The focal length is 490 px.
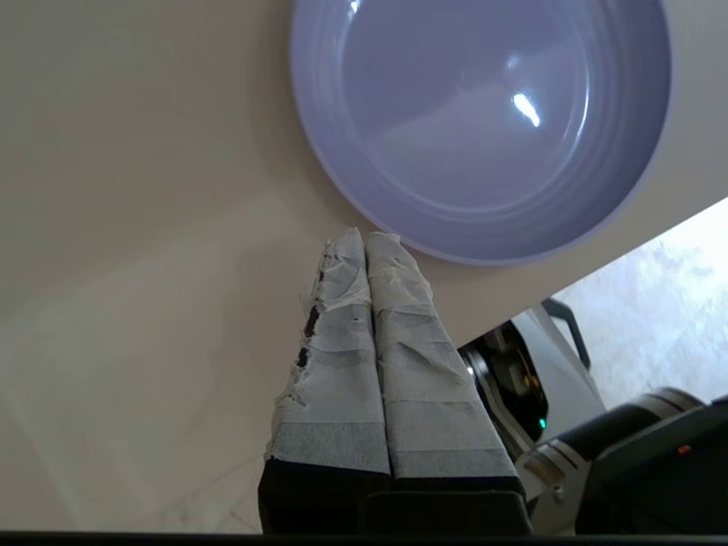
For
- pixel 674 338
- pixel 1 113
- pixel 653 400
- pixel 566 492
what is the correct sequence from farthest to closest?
pixel 674 338 → pixel 653 400 → pixel 566 492 → pixel 1 113

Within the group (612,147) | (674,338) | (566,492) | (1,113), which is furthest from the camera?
(674,338)

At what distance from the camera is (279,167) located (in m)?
0.258

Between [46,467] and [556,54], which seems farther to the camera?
[556,54]

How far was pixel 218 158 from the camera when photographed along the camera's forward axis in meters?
0.252

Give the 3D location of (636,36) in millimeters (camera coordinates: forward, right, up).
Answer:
(278, 147, 128)

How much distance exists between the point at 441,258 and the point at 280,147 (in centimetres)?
10.2

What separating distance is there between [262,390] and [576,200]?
0.199 m

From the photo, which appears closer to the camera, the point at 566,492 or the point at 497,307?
the point at 497,307

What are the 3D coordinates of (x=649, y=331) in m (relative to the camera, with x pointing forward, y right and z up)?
(1.362, 0.755, -0.157)

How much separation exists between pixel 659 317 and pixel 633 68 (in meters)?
1.277

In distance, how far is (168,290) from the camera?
0.811ft

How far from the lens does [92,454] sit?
0.240m

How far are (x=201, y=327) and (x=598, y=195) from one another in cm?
22.3

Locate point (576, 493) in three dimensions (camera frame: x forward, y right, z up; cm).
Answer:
(43.7, 18.3, -19.1)

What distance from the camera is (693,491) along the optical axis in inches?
14.98

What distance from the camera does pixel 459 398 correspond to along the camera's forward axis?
87mm

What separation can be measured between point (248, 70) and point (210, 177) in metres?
0.060

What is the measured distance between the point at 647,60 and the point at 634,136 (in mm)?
41

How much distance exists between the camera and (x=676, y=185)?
314 millimetres

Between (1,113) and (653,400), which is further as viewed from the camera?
(653,400)

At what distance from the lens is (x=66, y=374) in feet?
0.776

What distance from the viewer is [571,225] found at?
0.269 meters
